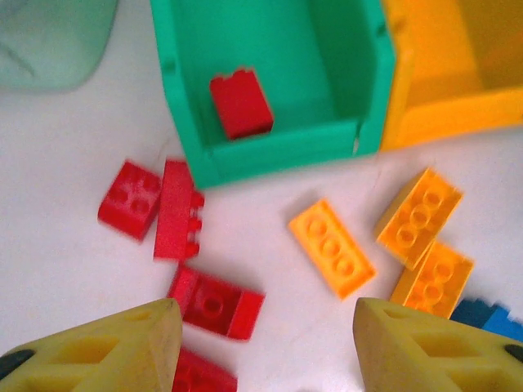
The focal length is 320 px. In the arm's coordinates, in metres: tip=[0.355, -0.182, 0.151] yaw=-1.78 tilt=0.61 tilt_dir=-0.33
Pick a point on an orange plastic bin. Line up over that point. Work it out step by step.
Orange plastic bin: pixel (466, 114)
Where the gripper would land: (251, 275)
Offset right in the image ≈ 0.139 m
Offset up in the image ≈ 0.102 m
Image right, in the arm's axes = (cos(yaw), sin(yaw)) = (cos(-1.78), sin(-1.78)) = (-0.208, -0.978)
Image up, in the arm's axes = (-sin(yaw), cos(yaw)) = (0.978, -0.208)
Move = offset right * image right + offset up * image up = 0.139 * (-0.208, -0.978) + 0.102 * (0.978, -0.208) = (0.071, -0.157) m
Target = tip + move = (0.355, -0.182) + (0.071, -0.157) = (0.426, -0.339) m
Distance to move = sqrt(0.071^2 + (-0.157)^2) = 0.172 m
Lined up before moving (within 0.02 m)? 0.172 >= 0.02, so no
